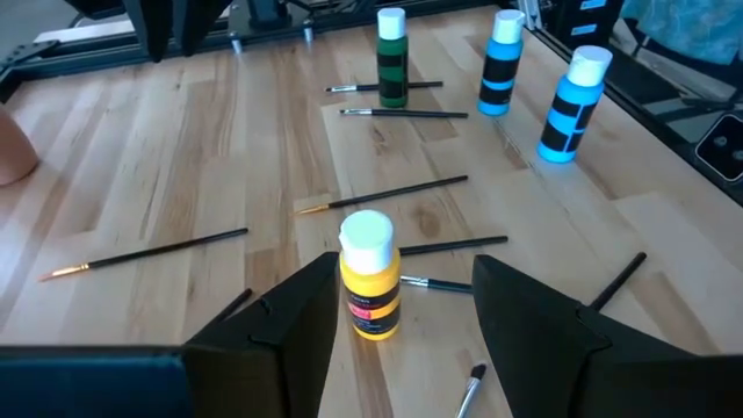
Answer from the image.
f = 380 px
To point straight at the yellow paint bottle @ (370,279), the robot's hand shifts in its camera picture down.
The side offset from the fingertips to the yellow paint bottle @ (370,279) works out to 12 millimeters to the left.
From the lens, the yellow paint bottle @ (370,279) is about 195 millimeters away.
